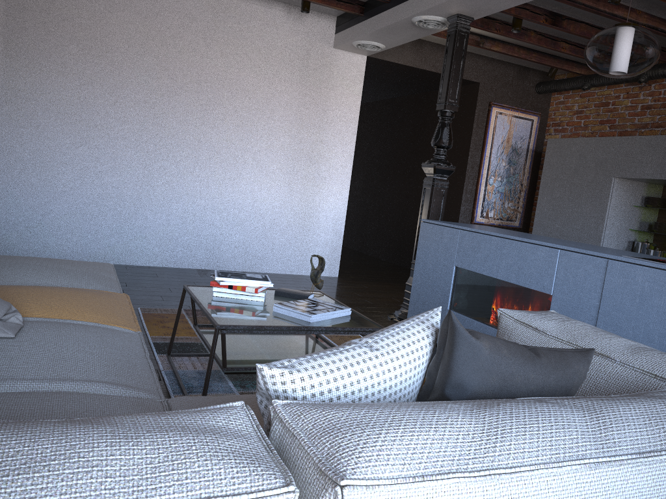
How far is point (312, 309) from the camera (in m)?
2.636
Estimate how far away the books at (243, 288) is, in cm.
282.2
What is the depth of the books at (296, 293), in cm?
298.4
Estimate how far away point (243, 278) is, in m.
2.831
